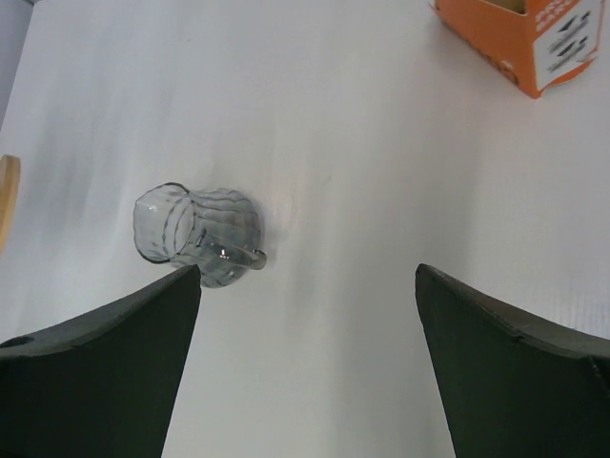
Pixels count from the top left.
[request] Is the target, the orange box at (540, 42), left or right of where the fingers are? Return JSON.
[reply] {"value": "right"}
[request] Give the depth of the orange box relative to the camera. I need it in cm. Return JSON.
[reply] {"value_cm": 23.6}
